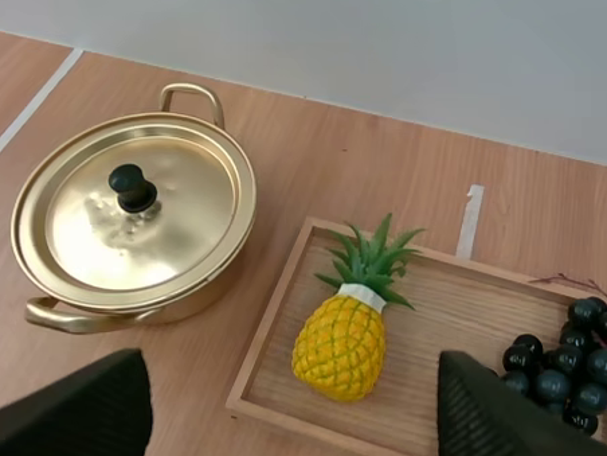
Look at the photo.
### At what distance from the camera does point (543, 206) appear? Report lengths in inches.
17.1in

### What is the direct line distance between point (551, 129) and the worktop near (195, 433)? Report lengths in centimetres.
38.3cm

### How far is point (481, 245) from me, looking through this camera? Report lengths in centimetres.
42.0cm

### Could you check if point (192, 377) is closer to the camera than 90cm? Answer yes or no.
yes

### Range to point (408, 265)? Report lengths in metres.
0.408m

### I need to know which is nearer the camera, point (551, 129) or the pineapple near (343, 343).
the pineapple near (343, 343)

